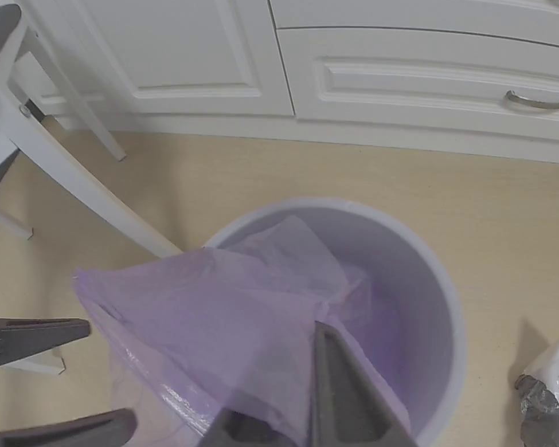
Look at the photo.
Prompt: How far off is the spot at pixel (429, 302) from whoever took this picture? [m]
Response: About 0.224 m from the camera.

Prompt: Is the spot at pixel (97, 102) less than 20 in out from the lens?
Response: no

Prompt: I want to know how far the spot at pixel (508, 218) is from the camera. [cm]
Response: It's about 43.2 cm away.

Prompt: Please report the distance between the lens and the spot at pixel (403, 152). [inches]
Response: 20.9 in from the camera.

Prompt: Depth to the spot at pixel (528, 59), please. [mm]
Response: The depth is 281 mm.

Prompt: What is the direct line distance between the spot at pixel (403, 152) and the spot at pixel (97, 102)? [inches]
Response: About 28.1 in, straight-line.

